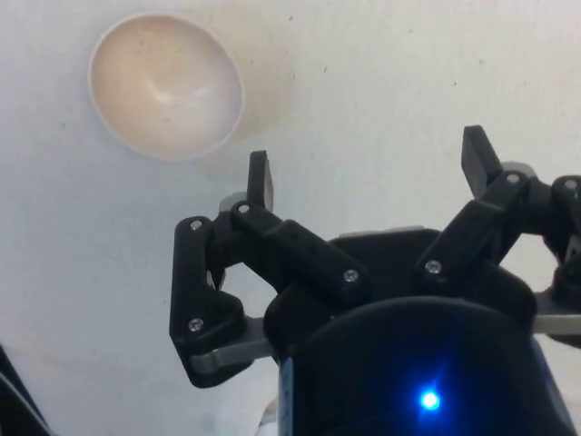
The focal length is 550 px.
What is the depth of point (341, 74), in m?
0.484
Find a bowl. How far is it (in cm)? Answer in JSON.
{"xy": [165, 84], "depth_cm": 48.3}
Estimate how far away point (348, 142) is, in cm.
52.4
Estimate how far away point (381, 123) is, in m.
0.512
